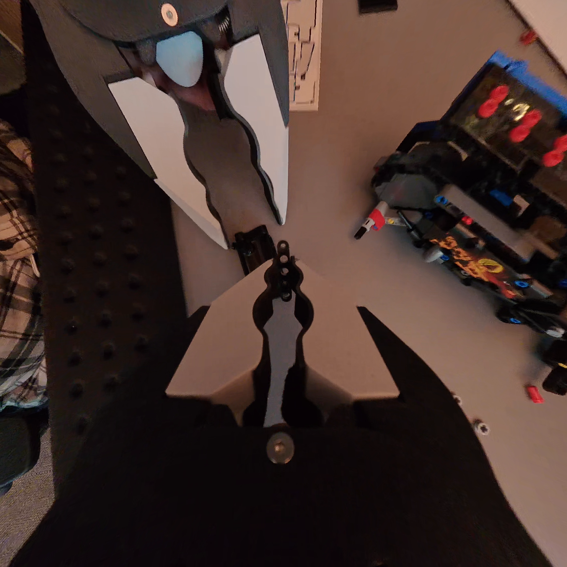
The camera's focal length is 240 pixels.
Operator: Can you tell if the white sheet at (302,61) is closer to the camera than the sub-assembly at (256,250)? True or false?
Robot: false
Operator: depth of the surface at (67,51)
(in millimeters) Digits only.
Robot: 94
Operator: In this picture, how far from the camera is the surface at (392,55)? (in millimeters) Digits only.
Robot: 202
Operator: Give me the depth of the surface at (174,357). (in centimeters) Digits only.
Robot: 7.3
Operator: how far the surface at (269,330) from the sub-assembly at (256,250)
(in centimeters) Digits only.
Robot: 6.1
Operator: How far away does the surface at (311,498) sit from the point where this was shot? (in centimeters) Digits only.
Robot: 4.3
